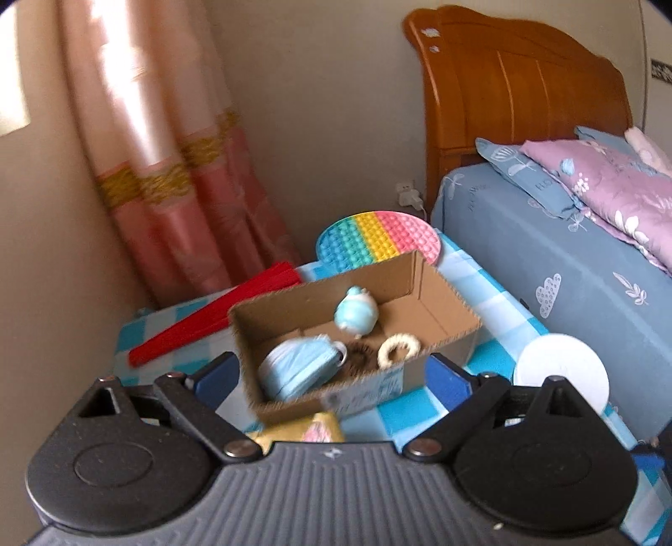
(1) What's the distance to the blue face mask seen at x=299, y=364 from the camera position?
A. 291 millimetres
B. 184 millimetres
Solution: A. 291 millimetres
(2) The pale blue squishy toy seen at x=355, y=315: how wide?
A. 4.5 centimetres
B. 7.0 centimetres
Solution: A. 4.5 centimetres
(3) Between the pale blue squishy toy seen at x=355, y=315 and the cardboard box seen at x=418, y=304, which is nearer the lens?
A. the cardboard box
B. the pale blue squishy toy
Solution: B. the pale blue squishy toy
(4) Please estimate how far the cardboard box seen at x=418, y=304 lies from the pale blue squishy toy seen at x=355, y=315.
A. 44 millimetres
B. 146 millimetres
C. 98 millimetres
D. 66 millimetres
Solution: C. 98 millimetres
